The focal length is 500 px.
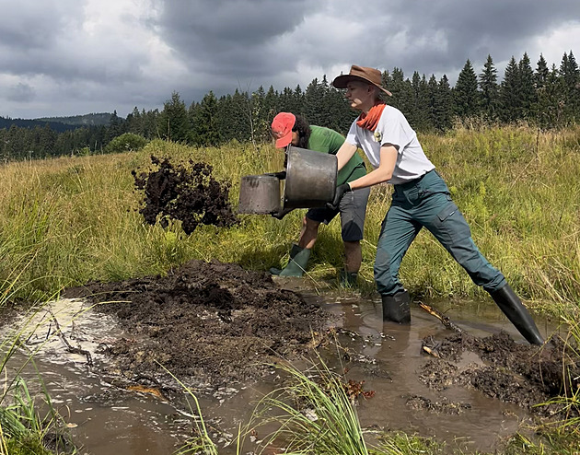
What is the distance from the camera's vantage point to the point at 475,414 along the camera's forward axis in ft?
8.64

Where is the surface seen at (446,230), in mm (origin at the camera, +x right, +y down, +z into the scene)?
(1117, 23, 3555)

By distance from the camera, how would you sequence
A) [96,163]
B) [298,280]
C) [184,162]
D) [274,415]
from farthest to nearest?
[96,163] > [184,162] > [298,280] > [274,415]

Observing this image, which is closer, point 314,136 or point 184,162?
point 314,136

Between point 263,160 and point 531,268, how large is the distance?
451 centimetres

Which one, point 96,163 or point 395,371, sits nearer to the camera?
point 395,371

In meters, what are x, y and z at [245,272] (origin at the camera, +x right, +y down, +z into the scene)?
(-0.47, 0.47, 5.20)

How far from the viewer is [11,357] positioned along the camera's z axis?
3.25 m

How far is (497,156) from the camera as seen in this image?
9430 millimetres

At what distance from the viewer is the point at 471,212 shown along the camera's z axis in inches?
243

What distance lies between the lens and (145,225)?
5.33 m

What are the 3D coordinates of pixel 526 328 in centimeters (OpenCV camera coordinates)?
(169, 72, 355)

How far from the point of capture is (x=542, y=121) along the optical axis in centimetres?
1180

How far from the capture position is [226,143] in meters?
11.2

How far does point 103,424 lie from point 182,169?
2.30 m

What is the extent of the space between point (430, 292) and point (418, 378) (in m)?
1.86

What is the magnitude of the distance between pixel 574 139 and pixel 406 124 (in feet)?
24.7

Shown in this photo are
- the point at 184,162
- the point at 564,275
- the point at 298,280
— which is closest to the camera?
the point at 564,275

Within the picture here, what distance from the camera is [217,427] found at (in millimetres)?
2436

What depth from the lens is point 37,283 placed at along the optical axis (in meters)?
4.66

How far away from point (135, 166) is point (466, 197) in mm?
6524

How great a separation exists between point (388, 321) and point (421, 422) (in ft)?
5.26

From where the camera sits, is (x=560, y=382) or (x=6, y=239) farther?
(x=6, y=239)
